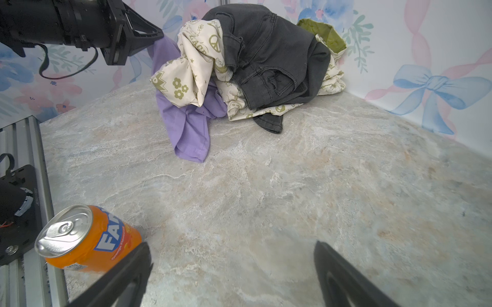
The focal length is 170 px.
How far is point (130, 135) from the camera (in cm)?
43.1
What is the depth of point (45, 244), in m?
0.180
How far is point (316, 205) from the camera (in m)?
0.305
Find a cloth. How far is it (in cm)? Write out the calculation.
Pixel: (182, 79)
Opposite edges: (174, 105), (220, 28)
Span in the image = sqrt((220 - 174)^2 + (105 - 28)^2) = 90 px
Physical span: about 18.4 cm
Depth = focal length * physical span / span in the image = 170 * 18.4 / 90 = 34.8 cm
